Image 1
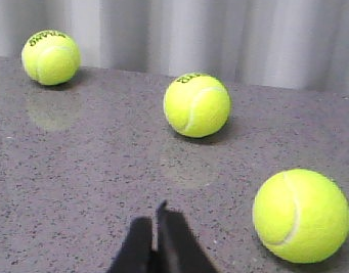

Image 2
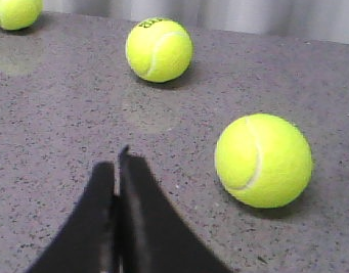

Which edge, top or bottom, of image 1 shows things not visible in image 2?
Top
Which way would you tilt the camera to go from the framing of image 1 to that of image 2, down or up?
Down
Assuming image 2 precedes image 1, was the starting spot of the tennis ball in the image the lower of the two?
No
